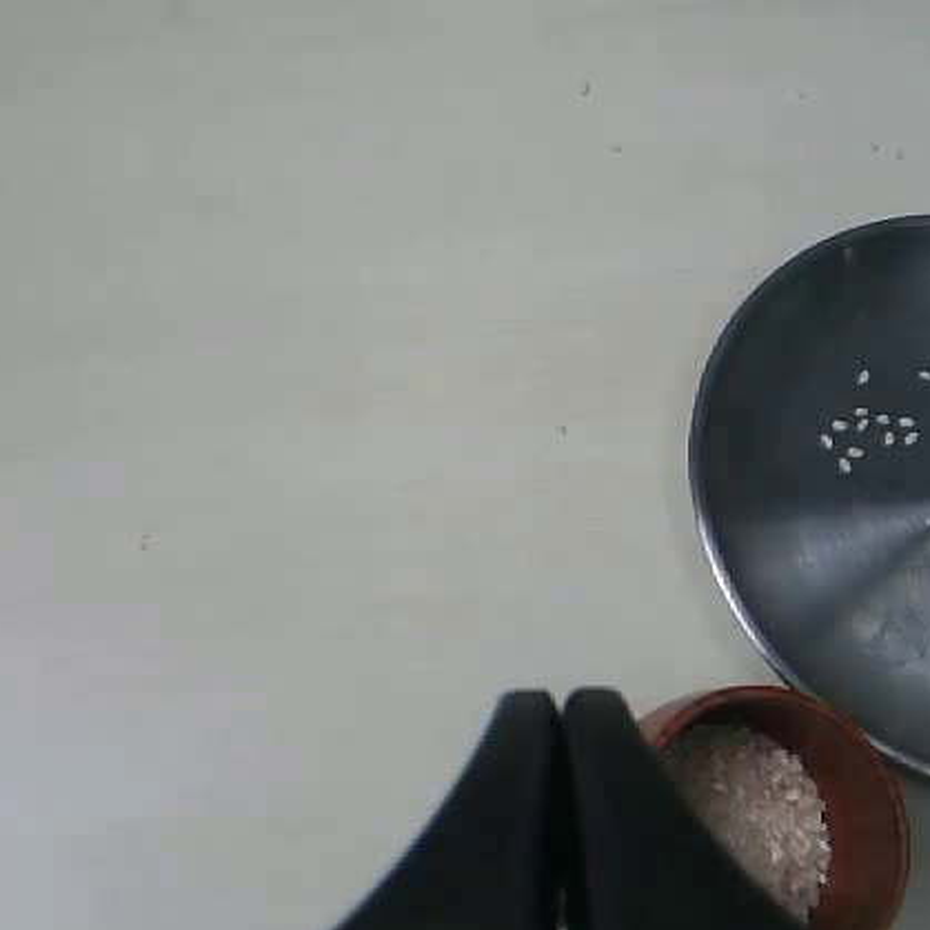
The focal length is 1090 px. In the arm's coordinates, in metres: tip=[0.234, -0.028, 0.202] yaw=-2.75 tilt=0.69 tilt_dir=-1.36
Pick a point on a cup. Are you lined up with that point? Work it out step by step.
Cup: at (871, 813)
Going straight down, the gripper lands at: (445, 817)
Gap right in the image ≈ 0.104 m
Gap up in the image ≈ 0.000 m
Image right, in the arm's axes = (cos(yaw), sin(yaw)) = (cos(-2.75), sin(-2.75)) = (-0.924, -0.382)
Image up, in the arm's axes = (-sin(yaw), cos(yaw)) = (0.382, -0.924)
Move = gap right × image right + gap up × image up = 0.104 × (-0.924, -0.382) + 0.000 × (0.382, -0.924) = (-0.096, -0.040) m
Target = tip + move = (0.234, -0.028) + (-0.096, -0.040) = (0.138, -0.068) m
Distance to move = √((-0.096)² + (-0.040)²) = 0.104 m
Lined up (within 0.02 m)? 0.104 ≥ 0.02, so no
